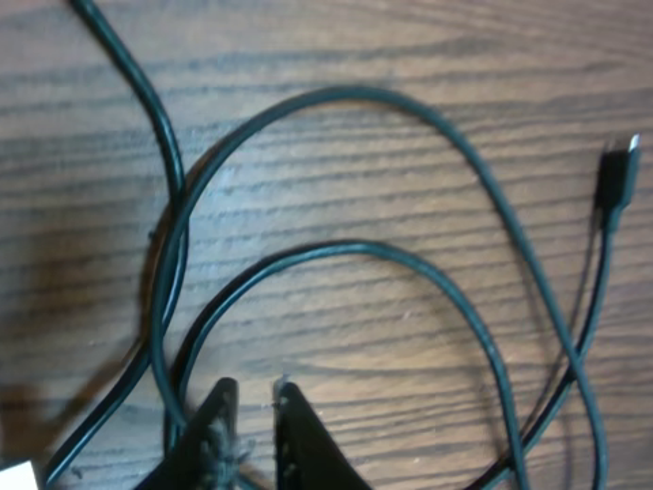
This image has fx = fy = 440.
**Question:** What move in the gripper's own frame would carry the fingertips to the small plug at pixel (619, 161)?
**Answer:** right: 150 millimeters, up: 24 millimeters, forward: 109 millimeters

